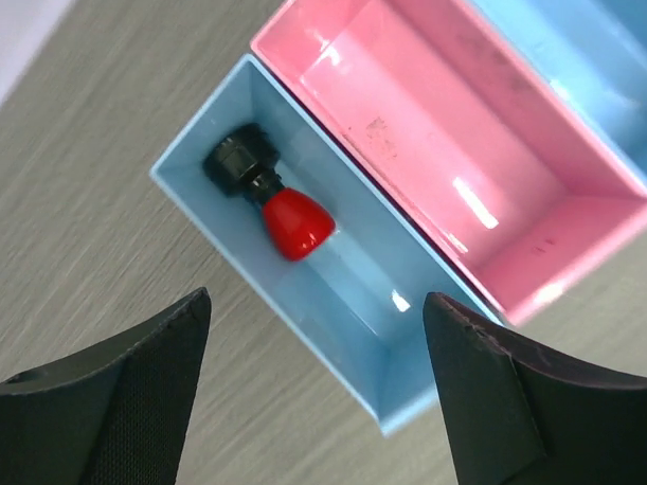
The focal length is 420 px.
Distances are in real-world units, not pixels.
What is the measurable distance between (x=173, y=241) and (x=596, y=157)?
24.3cm

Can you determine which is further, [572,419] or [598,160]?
[598,160]

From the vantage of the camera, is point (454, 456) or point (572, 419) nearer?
point (572, 419)

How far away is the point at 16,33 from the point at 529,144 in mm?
327

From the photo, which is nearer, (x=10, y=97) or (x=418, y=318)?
(x=418, y=318)

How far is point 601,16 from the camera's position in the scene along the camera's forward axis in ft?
0.707

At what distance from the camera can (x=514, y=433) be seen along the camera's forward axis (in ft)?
0.262

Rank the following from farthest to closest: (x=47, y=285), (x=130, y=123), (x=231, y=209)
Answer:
(x=47, y=285) > (x=130, y=123) > (x=231, y=209)

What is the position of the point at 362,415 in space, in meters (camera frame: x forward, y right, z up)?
(0.272, 0.026, -0.114)

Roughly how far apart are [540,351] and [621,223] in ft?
0.354

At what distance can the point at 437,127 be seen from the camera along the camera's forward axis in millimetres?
237

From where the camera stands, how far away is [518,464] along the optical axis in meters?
0.079

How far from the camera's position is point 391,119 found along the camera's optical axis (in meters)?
0.241

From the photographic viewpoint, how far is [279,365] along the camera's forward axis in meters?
0.278

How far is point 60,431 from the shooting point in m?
0.064

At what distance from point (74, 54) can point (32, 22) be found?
3.2 centimetres

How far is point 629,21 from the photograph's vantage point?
8.13 inches

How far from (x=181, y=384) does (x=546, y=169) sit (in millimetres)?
214

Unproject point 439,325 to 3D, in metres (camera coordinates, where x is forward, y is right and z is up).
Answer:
(0.128, 0.036, -0.026)

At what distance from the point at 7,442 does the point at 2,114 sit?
320 millimetres

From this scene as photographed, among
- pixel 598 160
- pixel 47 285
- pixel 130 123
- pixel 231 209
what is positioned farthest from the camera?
pixel 47 285

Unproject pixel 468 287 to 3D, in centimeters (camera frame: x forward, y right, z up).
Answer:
(17.7, 6.2, -1.9)

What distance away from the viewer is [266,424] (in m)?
0.285
